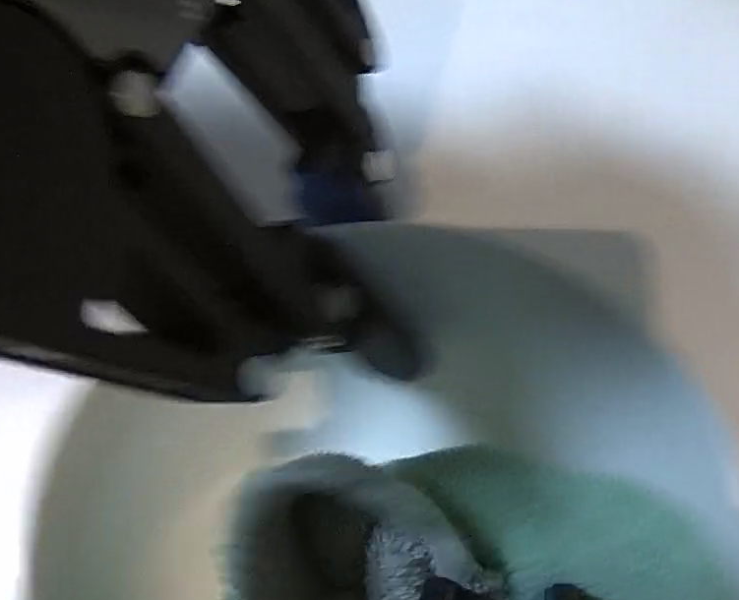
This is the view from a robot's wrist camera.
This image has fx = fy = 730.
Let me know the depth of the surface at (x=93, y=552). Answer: 22.5 cm
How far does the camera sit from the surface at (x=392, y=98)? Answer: 30.1 cm
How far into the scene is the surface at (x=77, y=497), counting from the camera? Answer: 23.4 cm
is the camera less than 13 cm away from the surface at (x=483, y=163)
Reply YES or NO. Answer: NO
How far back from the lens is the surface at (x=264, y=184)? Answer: 27.6 cm
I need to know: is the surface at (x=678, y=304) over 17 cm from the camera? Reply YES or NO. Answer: YES
